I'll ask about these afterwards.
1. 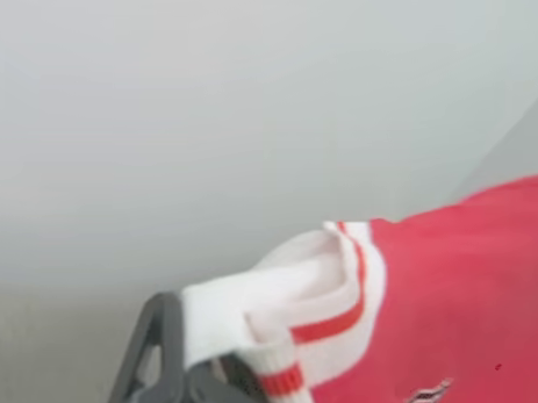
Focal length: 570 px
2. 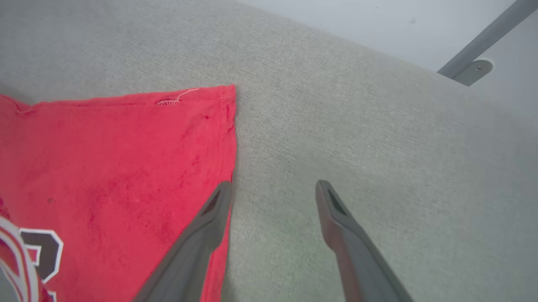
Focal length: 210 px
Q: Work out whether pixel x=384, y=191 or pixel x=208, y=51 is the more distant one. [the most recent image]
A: pixel x=208, y=51
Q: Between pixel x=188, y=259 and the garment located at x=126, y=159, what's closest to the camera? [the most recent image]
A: pixel x=188, y=259
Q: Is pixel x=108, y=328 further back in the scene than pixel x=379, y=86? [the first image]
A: nope
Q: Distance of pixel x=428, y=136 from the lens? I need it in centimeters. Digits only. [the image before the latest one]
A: 65.3
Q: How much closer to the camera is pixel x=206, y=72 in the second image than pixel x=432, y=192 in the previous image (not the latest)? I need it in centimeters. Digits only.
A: 48.4
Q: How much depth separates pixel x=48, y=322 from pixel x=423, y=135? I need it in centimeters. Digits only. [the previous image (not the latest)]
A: 34.7
